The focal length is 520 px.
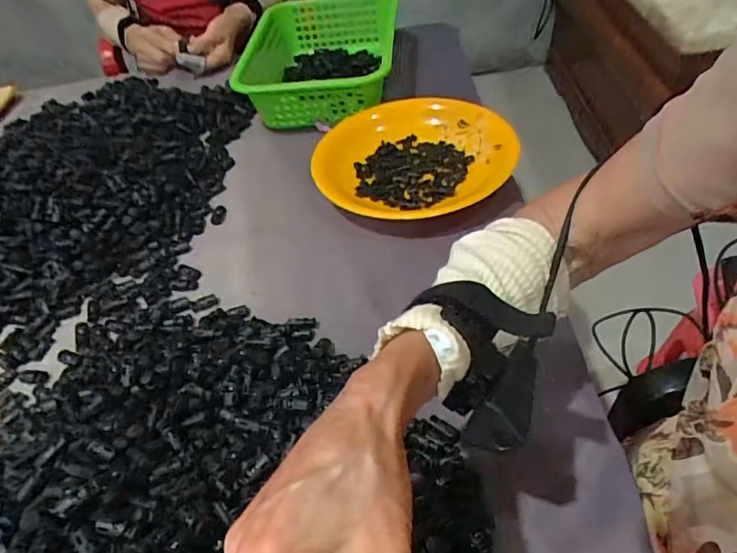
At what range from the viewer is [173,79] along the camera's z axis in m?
0.984

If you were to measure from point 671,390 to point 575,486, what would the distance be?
0.155m

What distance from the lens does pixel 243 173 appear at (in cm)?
71.8

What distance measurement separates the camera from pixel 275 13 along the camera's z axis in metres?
0.937

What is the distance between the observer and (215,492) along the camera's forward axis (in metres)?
0.388

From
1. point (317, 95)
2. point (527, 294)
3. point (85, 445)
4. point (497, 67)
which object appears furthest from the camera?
point (497, 67)

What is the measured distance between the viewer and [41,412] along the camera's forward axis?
439mm

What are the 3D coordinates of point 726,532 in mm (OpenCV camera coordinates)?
(209, 149, 276)

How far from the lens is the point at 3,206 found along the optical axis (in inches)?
25.52

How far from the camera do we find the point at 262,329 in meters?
0.502

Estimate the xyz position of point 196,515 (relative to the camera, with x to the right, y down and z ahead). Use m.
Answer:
(-0.122, 0.171, 0.365)

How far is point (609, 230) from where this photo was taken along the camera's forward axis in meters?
0.305

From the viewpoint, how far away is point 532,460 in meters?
0.385

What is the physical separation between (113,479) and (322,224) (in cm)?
33.8

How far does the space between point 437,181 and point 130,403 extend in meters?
0.418

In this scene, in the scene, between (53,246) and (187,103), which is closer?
(53,246)

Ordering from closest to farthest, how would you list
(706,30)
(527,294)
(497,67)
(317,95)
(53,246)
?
1. (527,294)
2. (53,246)
3. (317,95)
4. (706,30)
5. (497,67)

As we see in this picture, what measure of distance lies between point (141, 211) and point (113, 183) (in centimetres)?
5.5

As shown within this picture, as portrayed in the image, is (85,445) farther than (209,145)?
No

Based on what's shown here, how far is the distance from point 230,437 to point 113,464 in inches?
3.36

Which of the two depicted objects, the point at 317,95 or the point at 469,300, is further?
the point at 317,95

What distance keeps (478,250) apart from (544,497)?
19.4 centimetres

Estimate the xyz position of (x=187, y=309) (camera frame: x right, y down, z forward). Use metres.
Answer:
(-0.188, 0.036, 0.556)
